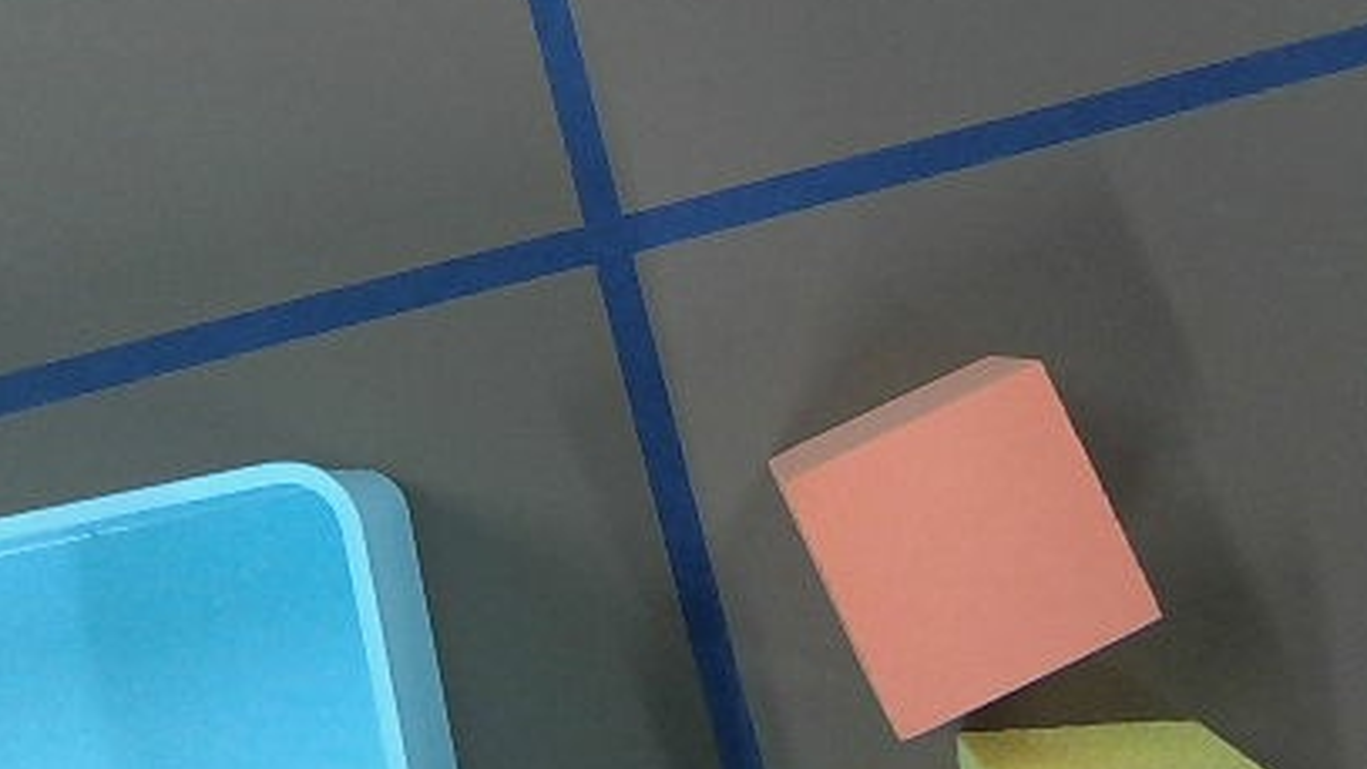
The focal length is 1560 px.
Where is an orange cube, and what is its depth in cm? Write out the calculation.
Location: (968, 552)
Edges: (835, 601), (1096, 477)
Span in pixels = √((1096 - 835)² + (601 - 477)²) = 289 px
True span ≈ 6.2 cm
Depth = focal length × true span / span in pixels = 1560 × 6.2 / 289 = 33.5 cm
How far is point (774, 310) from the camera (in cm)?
40.1
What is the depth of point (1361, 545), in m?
0.394
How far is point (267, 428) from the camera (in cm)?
40.1
